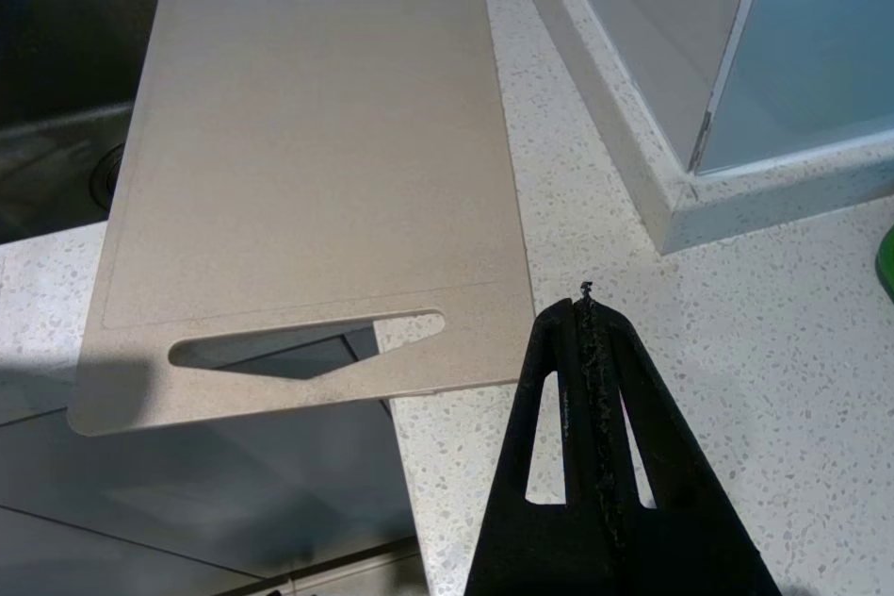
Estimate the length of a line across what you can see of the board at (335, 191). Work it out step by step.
Real size ≈ 25.5 cm
Opposite edges: (108, 220), (511, 169)
Apparent size = √((511 - 108)² + (220 - 169)²) = 406 px
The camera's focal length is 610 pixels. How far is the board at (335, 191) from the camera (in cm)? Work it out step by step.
Depth = focal length · real size / apparent size = 610 · 25.5 / 406 = 38.3 cm
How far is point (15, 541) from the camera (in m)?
0.57
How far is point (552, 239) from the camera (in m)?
0.37
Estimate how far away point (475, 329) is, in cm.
33.7
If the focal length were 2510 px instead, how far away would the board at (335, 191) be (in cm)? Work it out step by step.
Depth = focal length · real size / apparent size = 2510 · 25.5 / 406 = 157.6 cm
